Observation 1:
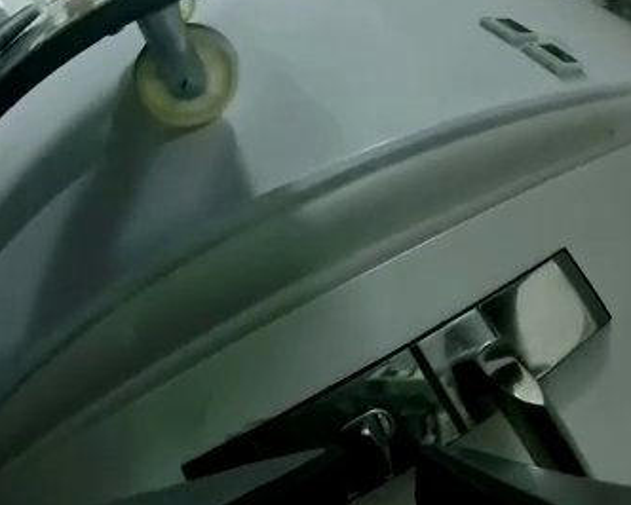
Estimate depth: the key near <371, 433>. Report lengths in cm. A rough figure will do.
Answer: 14 cm
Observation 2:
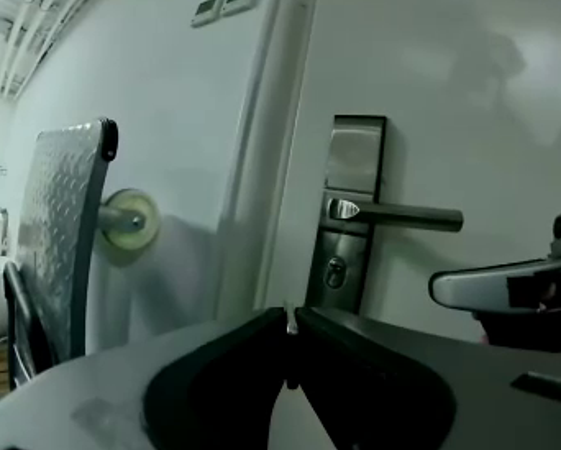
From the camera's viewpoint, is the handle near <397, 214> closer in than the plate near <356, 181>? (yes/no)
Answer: Yes
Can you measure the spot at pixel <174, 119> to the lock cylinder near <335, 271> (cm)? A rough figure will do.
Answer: 48 cm
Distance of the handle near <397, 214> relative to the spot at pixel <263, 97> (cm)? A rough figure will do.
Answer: 29 cm
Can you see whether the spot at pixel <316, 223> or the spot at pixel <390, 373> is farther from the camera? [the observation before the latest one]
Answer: The spot at pixel <316, 223>
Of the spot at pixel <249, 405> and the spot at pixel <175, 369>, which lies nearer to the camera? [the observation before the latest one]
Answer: The spot at pixel <249, 405>
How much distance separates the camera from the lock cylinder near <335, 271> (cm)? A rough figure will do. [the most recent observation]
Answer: 30 cm
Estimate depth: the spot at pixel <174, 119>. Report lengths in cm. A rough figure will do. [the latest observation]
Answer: 51 cm
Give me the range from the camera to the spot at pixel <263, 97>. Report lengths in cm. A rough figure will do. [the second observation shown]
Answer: 37 cm
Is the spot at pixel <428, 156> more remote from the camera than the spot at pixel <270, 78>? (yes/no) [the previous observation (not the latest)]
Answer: No
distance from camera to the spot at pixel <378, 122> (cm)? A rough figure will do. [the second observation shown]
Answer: 28 cm
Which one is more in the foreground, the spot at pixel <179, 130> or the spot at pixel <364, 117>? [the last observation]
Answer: The spot at pixel <364, 117>
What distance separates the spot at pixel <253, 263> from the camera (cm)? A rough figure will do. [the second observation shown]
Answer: 38 cm
